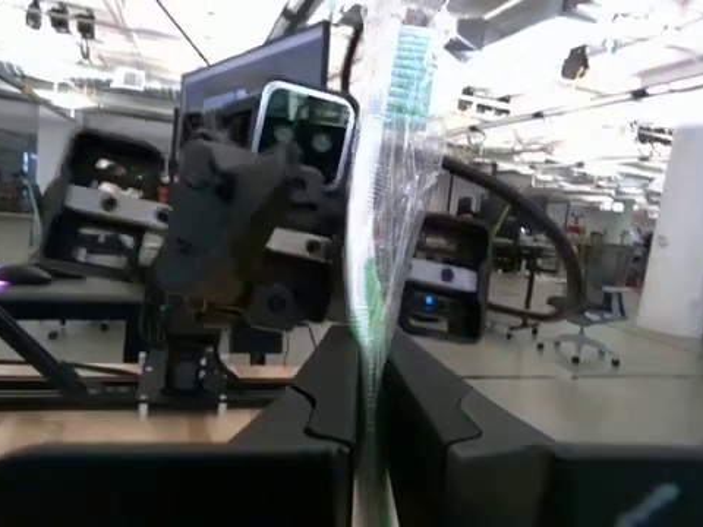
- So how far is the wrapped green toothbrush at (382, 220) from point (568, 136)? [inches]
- 243 inches.
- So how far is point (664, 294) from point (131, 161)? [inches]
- 251 inches.
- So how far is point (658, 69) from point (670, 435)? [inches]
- 154 inches.
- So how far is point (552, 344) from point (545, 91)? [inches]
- 110 inches.
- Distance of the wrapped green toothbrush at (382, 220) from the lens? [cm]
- 10 centimeters.
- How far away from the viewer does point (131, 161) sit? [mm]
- 194 millimeters.
